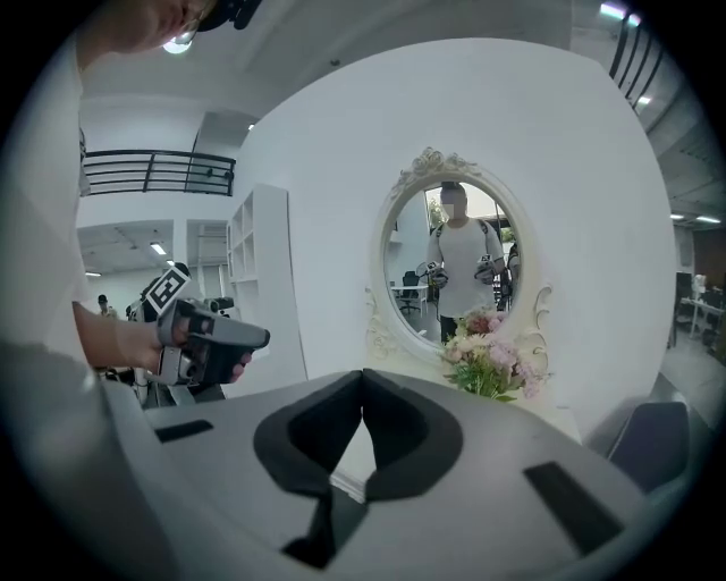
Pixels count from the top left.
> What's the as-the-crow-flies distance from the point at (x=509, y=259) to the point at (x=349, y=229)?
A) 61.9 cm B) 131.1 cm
A) 61.9 cm
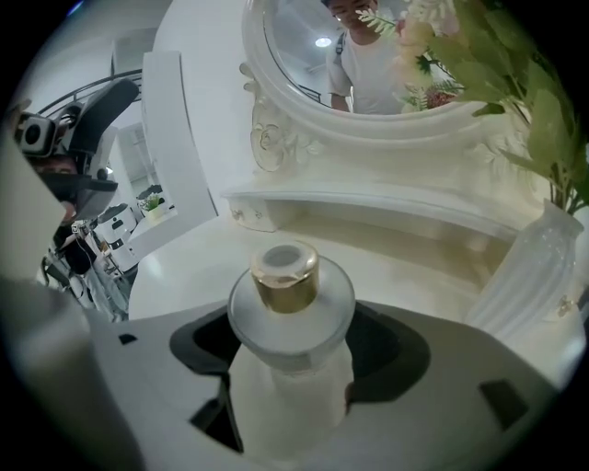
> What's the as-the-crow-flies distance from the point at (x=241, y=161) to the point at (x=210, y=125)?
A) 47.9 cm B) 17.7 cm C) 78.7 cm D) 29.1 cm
D) 29.1 cm
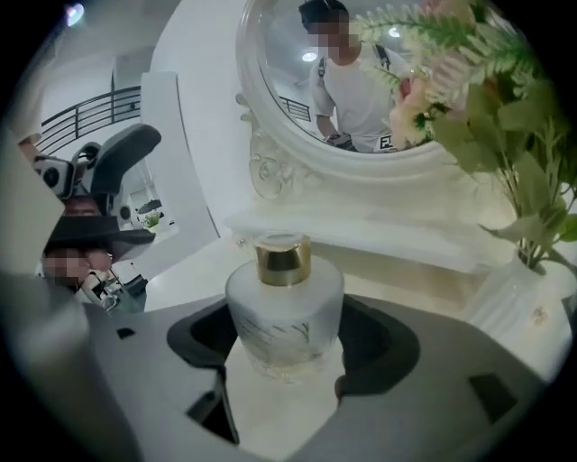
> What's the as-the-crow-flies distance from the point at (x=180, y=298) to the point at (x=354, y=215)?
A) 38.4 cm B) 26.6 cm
A) 38.4 cm
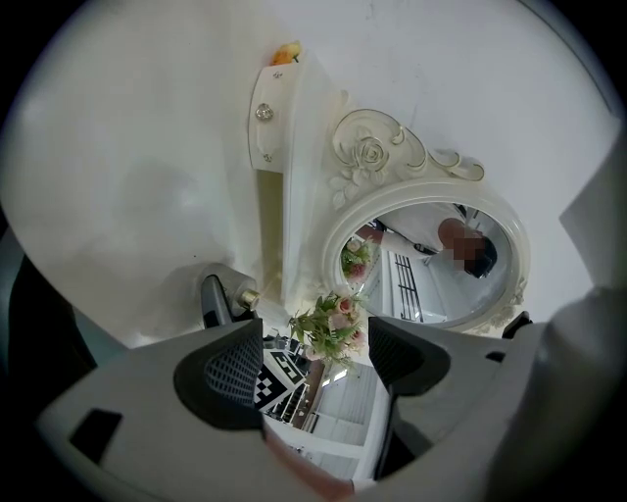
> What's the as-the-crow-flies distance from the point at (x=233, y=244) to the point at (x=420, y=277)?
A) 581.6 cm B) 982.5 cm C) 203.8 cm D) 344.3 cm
A) 581.6 cm
